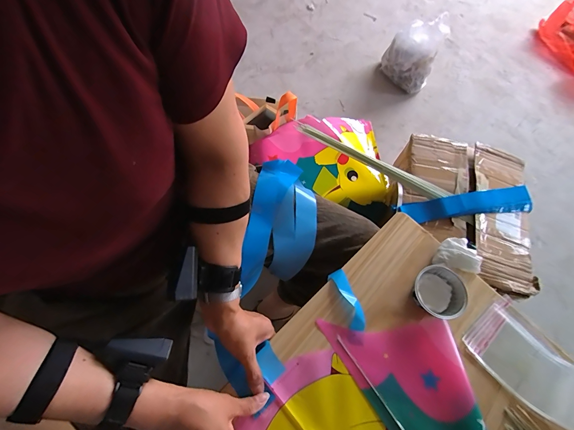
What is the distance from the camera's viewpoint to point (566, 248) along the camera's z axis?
3.798ft

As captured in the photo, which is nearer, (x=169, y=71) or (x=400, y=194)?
(x=169, y=71)

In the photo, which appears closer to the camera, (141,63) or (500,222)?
(141,63)

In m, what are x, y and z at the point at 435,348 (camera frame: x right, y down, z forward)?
(0.230, 0.207, 0.464)

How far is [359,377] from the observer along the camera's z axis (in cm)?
45.4

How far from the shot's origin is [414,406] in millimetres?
440

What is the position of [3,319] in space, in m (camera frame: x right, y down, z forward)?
(-0.291, 0.107, 0.308)

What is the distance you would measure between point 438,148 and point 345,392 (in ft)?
2.355

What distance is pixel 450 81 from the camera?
1.472 metres

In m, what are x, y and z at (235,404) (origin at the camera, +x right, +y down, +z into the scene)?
(-0.069, 0.251, 0.399)

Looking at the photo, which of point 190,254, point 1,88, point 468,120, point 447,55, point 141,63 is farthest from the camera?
point 447,55

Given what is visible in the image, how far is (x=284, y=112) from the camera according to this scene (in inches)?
37.17

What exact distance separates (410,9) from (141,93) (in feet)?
6.604

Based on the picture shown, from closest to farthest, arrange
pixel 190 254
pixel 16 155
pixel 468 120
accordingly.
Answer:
pixel 16 155 → pixel 190 254 → pixel 468 120

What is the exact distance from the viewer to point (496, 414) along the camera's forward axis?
1.480 ft

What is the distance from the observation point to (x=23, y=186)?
0.188 meters

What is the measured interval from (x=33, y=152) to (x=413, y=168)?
854mm

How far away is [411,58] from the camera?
1.337 meters

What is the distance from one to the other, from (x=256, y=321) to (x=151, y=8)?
40.1cm

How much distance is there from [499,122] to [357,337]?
1.416 meters

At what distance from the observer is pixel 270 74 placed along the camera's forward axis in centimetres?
147.4

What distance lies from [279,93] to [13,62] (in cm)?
141.9

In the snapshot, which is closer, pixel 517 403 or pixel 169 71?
pixel 169 71
